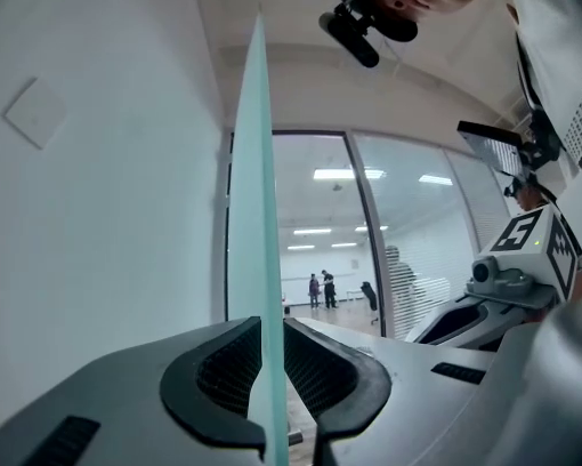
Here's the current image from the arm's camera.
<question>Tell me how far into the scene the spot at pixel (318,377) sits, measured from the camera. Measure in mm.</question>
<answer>about 64 mm</answer>
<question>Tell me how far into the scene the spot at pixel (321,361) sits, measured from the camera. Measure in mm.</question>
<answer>about 66 mm</answer>
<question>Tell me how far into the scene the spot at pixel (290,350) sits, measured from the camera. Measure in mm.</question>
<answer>about 86 mm</answer>
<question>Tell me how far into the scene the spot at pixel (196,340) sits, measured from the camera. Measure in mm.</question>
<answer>about 62 mm</answer>
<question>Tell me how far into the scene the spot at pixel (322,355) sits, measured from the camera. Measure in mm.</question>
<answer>about 66 mm</answer>
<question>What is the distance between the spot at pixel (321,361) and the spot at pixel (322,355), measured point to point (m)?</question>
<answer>about 0.003 m</answer>
